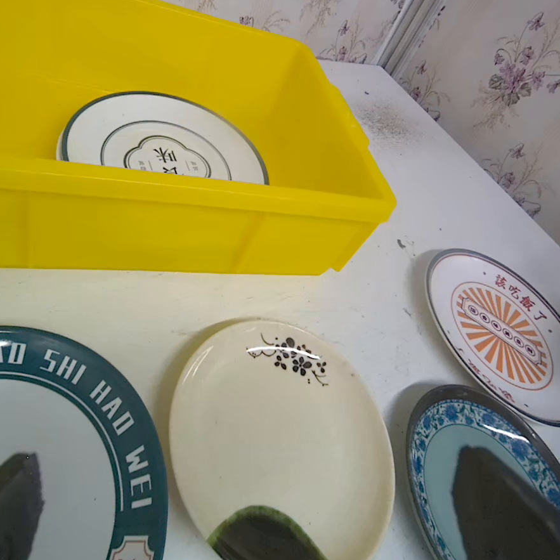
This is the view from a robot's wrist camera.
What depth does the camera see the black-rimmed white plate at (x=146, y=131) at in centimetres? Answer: 39.8 centimetres
